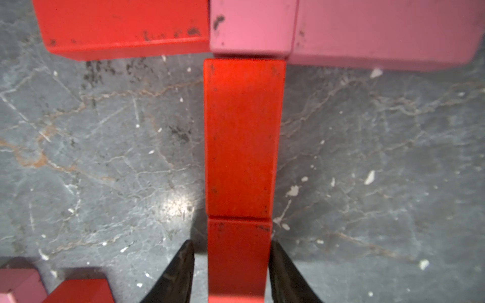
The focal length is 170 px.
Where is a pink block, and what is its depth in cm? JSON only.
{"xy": [251, 25], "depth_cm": 5.7}
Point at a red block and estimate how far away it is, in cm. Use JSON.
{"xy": [88, 29], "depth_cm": 6.0}
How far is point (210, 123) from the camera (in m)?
0.066
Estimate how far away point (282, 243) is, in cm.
9.5
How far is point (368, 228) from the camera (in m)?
0.091
